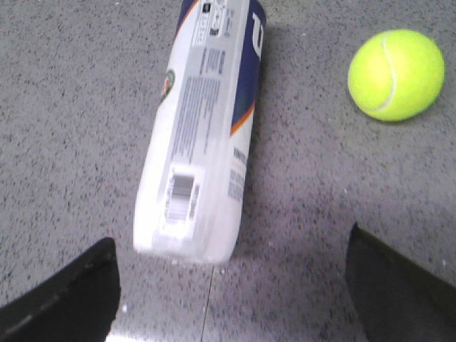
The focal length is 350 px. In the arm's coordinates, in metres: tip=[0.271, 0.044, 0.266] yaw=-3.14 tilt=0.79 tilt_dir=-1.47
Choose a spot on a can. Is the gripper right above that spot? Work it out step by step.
Can: pixel (190, 192)
Going straight down, the gripper lands at: (256, 293)
Gap right in the picture ≈ -0.034 m
Gap up in the picture ≈ 0.054 m
Picture right, in the arm's axes = (cos(yaw), sin(yaw)) = (cos(-3.14), sin(-3.14)) = (-1.000, -0.002)
Picture up, in the arm's axes = (-sin(yaw), cos(yaw)) = (0.002, -1.000)
Move = gap right × picture right + gap up × picture up = -0.034 × (-1.000, -0.002) + 0.054 × (0.002, -1.000) = (0.034, -0.054) m
Goal = tip + move = (0.271, 0.044) + (0.034, -0.054) = (0.305, -0.010) m
Distance to move = √(0.034² + (-0.054)²) = 0.064 m
Lined up (within 0.02 m)? 0.064 ≥ 0.02, so no
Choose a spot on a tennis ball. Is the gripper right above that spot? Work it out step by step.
Tennis ball: pixel (396, 73)
Going straight down, the gripper lands at: (256, 293)
Gap right in the picture ≈ 0.107 m
Gap up in the picture ≈ 0.137 m
Picture right, in the arm's axes = (cos(yaw), sin(yaw)) = (cos(-3.14), sin(-3.14)) = (-1.000, -0.002)
Picture up, in the arm's axes = (-sin(yaw), cos(yaw)) = (0.002, -1.000)
Move = gap right × picture right + gap up × picture up = 0.107 × (-1.000, -0.002) + 0.137 × (0.002, -1.000) = (-0.107, -0.137) m
Goal = tip + move = (0.271, 0.044) + (-0.107, -0.137) = (0.164, -0.093) m
Distance to move = √((-0.107)² + (-0.137)²) = 0.174 m
Lined up (within 0.02 m)? 0.174 ≥ 0.02, so no
